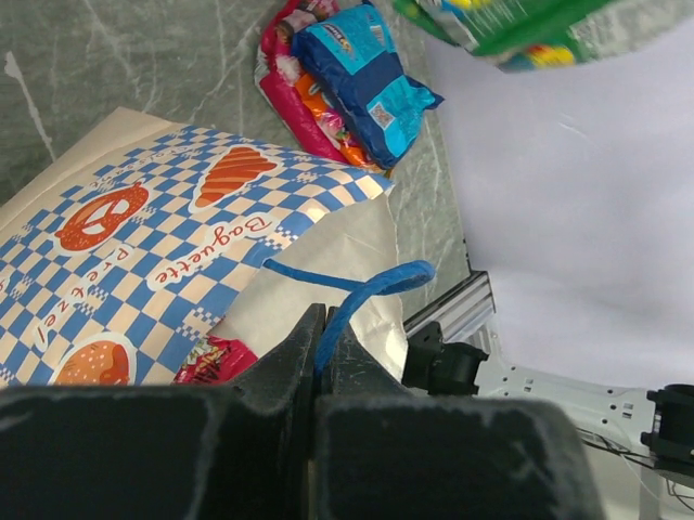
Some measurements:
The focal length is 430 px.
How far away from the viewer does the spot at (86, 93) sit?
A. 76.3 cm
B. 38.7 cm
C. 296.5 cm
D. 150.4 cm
B
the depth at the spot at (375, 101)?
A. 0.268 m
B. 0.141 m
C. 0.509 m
C
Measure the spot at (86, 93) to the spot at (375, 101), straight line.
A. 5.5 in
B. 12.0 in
B
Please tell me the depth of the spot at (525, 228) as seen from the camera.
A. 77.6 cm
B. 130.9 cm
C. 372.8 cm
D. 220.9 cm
A
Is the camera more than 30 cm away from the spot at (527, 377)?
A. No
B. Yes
B
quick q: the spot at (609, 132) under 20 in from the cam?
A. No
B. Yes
A
